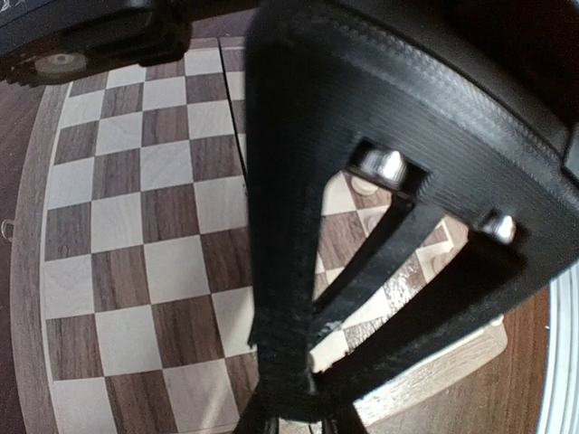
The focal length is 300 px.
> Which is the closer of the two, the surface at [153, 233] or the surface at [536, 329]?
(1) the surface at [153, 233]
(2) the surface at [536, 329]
1
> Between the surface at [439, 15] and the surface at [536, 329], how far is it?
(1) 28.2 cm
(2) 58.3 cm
1
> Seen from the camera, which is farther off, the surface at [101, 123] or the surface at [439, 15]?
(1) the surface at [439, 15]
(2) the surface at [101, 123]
2
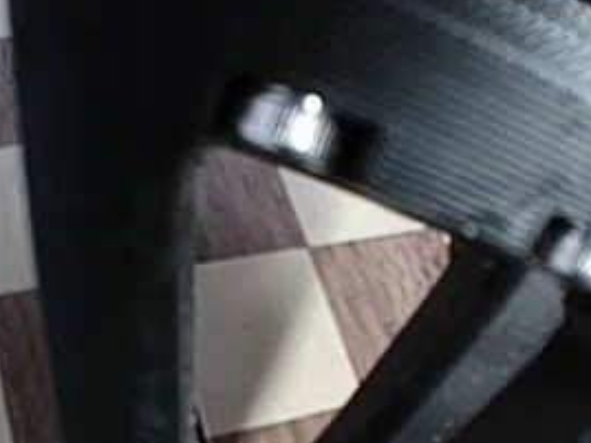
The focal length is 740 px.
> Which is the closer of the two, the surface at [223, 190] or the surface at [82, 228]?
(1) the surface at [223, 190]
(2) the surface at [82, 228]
2
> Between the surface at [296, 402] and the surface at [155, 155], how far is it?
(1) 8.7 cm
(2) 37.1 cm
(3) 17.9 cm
1
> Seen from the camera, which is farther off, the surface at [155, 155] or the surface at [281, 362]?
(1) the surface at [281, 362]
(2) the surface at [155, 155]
1
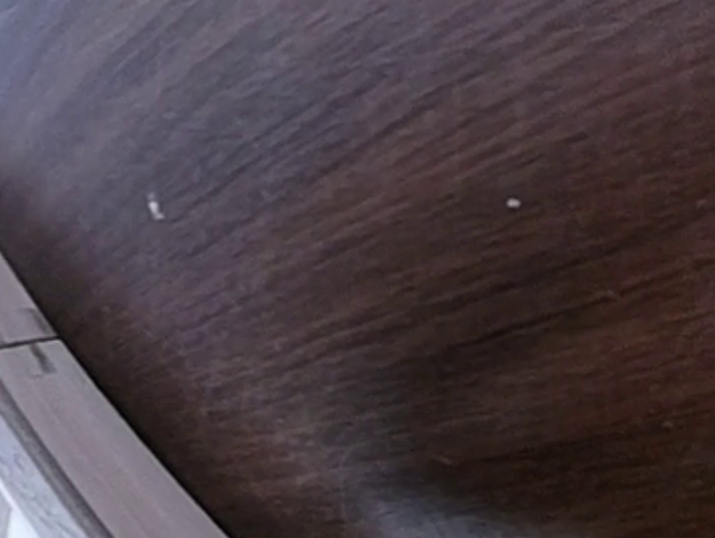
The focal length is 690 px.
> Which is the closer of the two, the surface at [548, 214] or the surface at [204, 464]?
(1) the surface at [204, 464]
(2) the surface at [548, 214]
2
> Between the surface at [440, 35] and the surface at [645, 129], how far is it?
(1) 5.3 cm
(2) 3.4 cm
2
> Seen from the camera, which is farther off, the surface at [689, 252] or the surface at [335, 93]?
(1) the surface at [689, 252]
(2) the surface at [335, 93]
2
